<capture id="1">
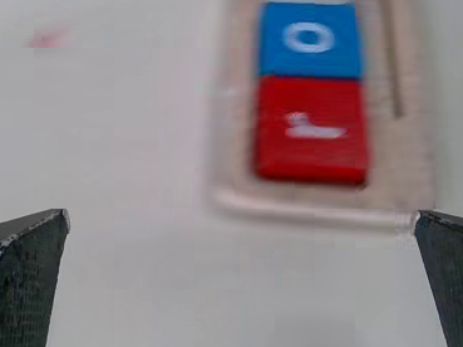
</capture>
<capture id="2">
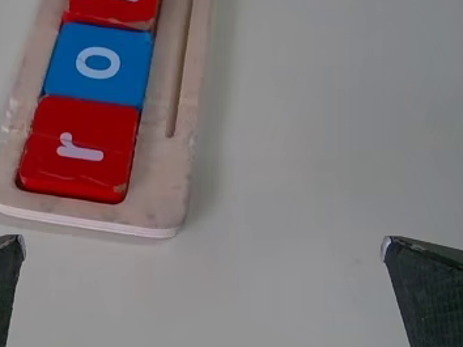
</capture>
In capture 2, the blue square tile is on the left.
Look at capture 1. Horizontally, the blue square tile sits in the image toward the right.
